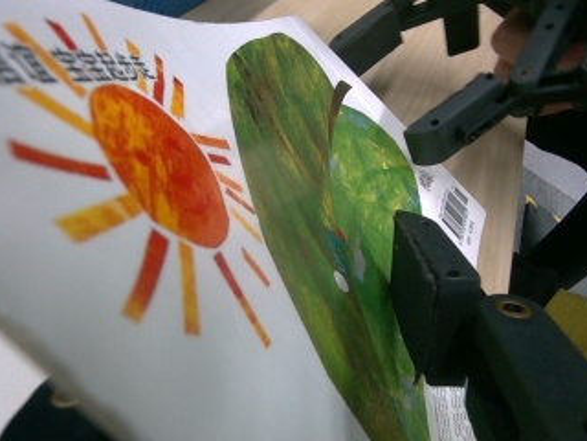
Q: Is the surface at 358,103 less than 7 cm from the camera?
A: No
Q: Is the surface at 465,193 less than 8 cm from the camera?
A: No
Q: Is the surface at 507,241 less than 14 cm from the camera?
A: No
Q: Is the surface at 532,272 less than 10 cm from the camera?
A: No
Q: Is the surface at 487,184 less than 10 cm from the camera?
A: No
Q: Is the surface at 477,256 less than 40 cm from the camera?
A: Yes
